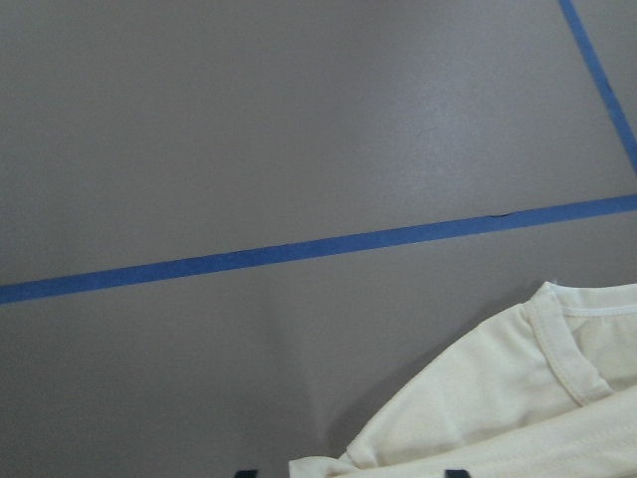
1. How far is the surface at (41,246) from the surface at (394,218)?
About 19.8 cm
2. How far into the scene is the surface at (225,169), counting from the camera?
About 27.5 cm
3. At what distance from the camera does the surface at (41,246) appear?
About 25.6 cm
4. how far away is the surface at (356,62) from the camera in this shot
About 30.5 cm
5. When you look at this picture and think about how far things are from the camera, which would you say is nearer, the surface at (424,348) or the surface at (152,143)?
The surface at (424,348)
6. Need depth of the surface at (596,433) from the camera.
About 22.6 cm
